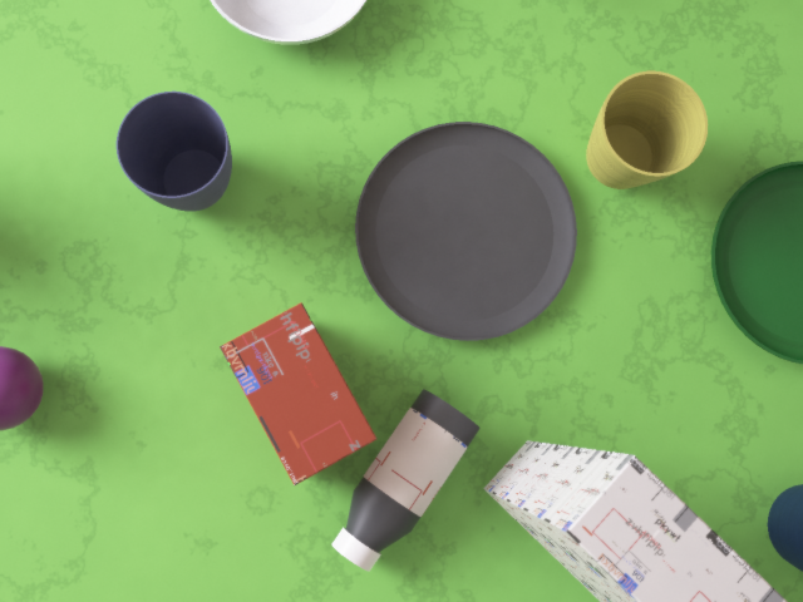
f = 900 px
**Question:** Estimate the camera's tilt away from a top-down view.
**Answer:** 8°.

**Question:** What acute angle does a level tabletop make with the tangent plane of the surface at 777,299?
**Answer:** 0°.

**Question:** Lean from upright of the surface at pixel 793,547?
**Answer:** 3°.

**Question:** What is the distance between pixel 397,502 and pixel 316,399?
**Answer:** 9.5 cm.

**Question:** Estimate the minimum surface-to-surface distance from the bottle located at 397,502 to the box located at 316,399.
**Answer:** 0.9 cm.

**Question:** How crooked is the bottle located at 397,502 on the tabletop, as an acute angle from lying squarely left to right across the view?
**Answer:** 55°.

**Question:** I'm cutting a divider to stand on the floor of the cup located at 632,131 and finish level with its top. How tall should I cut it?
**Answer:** 7.3 cm.

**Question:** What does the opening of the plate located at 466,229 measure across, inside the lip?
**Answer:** 15.2 cm.

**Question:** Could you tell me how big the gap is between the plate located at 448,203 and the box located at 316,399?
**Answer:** 4.9 cm.

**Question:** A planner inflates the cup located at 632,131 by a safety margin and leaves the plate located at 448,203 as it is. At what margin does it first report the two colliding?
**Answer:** 2.3 cm.

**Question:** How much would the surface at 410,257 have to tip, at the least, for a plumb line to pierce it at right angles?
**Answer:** 0°.

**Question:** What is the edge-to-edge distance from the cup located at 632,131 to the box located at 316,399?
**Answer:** 21.9 cm.

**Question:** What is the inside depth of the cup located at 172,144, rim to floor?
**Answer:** 8.2 cm.

